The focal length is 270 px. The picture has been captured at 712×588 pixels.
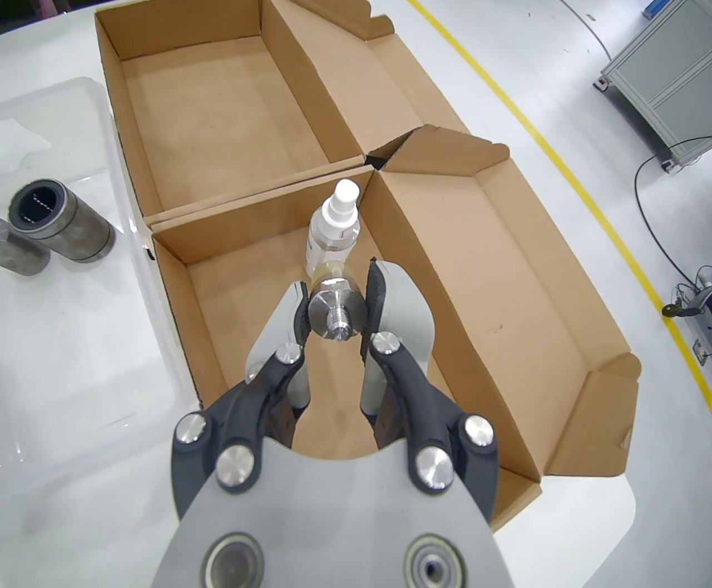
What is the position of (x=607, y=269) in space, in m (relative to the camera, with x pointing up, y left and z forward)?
(0.071, -1.309, 1.257)

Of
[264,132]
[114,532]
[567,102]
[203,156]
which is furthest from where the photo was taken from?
[567,102]

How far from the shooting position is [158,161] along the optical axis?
30.0cm

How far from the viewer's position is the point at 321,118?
32.1 cm

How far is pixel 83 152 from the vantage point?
0.850 ft

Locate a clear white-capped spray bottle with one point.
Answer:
(334, 228)

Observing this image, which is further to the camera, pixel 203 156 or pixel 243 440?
pixel 203 156

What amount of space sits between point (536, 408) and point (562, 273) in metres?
0.21

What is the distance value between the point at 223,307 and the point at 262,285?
44mm

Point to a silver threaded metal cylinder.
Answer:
(336,313)

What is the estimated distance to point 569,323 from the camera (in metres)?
0.34

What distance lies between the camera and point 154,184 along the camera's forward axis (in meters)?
0.29

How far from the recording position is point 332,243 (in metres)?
0.20

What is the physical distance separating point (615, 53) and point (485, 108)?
261.5 cm

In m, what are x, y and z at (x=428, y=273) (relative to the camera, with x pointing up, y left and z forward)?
(0.010, -0.077, 0.259)

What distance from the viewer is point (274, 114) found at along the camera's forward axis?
0.35m

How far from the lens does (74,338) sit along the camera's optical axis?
237 millimetres

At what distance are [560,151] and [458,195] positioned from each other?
1712 mm

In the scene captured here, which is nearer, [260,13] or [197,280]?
[197,280]
